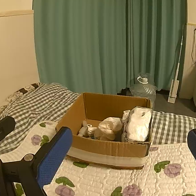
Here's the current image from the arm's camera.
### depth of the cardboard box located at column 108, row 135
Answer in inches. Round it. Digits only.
13

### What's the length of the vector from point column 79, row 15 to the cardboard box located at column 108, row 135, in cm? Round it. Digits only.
111

